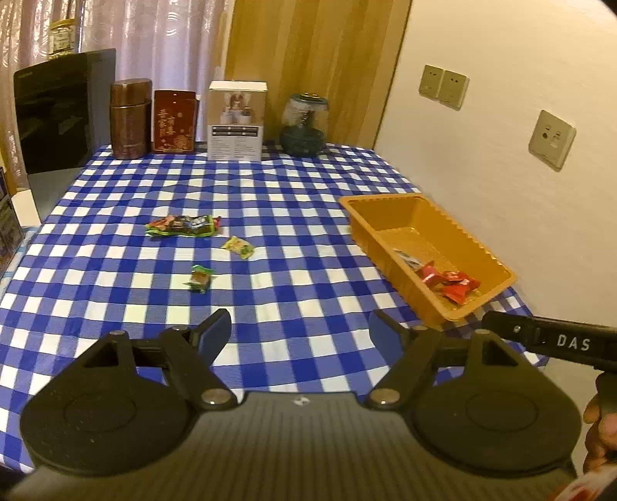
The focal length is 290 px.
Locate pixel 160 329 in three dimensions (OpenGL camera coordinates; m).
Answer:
(-0.156, -0.096, -0.286)

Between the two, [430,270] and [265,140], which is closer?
[430,270]

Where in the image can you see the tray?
(370,223)

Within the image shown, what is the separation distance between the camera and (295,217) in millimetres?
510

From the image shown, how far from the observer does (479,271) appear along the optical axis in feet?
1.387

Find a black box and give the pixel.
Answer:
(62, 112)

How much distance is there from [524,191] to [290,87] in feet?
2.059

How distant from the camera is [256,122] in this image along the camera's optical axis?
614 mm

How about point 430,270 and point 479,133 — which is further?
point 479,133

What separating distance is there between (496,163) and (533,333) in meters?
0.478

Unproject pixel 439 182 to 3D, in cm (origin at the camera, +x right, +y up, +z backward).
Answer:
(34.5, 15.2, -64.0)

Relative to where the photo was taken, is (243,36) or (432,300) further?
(243,36)

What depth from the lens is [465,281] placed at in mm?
390

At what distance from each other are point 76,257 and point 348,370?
0.400 m

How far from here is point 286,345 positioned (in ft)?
0.997

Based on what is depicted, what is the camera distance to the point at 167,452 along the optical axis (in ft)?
0.130

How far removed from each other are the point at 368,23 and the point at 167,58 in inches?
42.36

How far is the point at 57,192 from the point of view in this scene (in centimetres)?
71.0

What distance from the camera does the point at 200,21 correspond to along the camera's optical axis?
1.060 m

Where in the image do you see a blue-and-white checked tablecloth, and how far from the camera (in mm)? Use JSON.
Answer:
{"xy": [292, 200], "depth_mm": 555}
